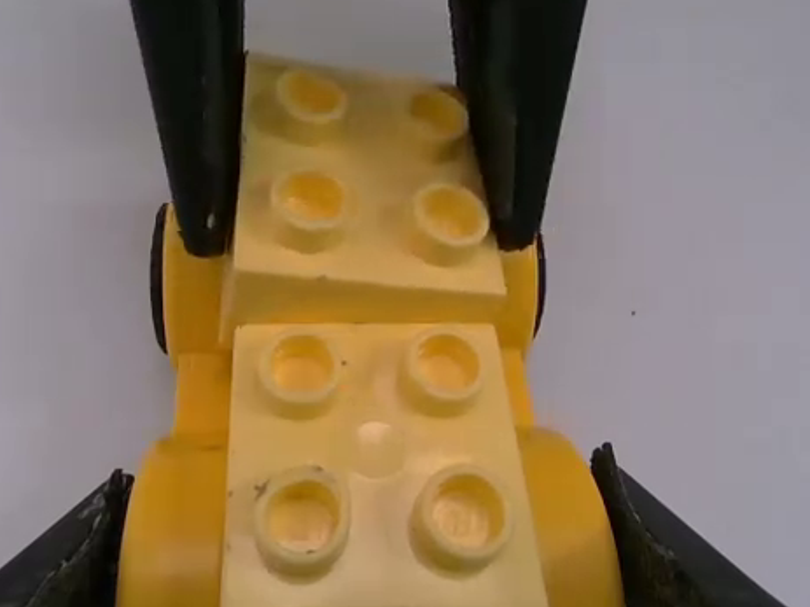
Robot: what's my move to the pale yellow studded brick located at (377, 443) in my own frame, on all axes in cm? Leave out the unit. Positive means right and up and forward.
(0.4, 2.2, -1.1)
